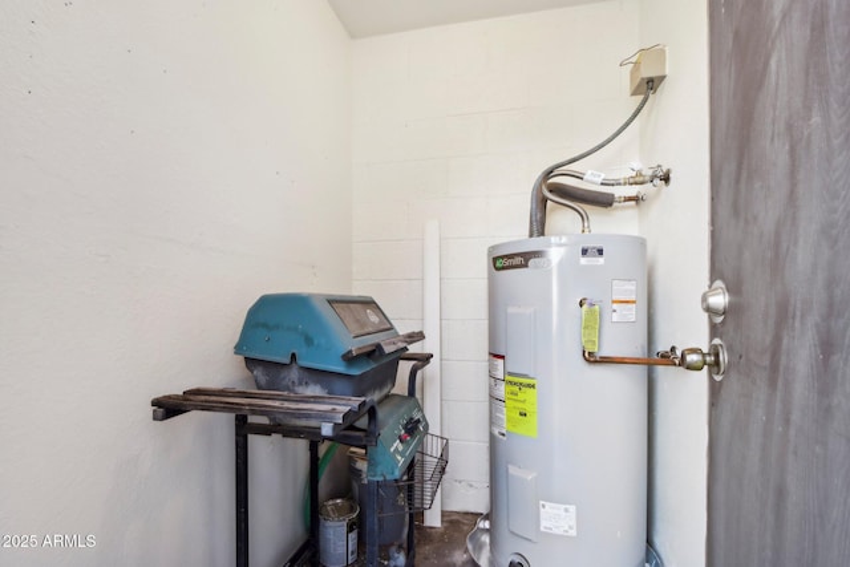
Checking: how far is the wire basket from my camera right now?
(A) 0.77 m
(B) 1.66 m
-> B
what is distance between the wire basket at x=424, y=474 and the white vertical pvc pipe at x=430, y=344
(A) 0.94 m
(B) 1.70 m
(C) 0.52 m
-> C
Camera-to-white vertical pvc pipe at x=430, y=344 range?
(A) 3.57 m
(B) 1.85 m
-> B
distance camera the spot at pixel x=92, y=365
(A) 0.62 m
(B) 0.90 m
-> B
need distance the spot at pixel x=92, y=365 to the spot at pixel x=121, y=367
(A) 0.12 m
(B) 0.06 m
(C) 0.08 m
-> B
what depth is the spot at pixel x=121, y=367 at
(A) 0.55 m
(B) 1.62 m
(C) 0.32 m
(D) 0.94 m
-> D
Give me the depth of the spot at pixel x=165, y=339.
(A) 1.04 m
(B) 0.60 m
(C) 0.35 m
-> A
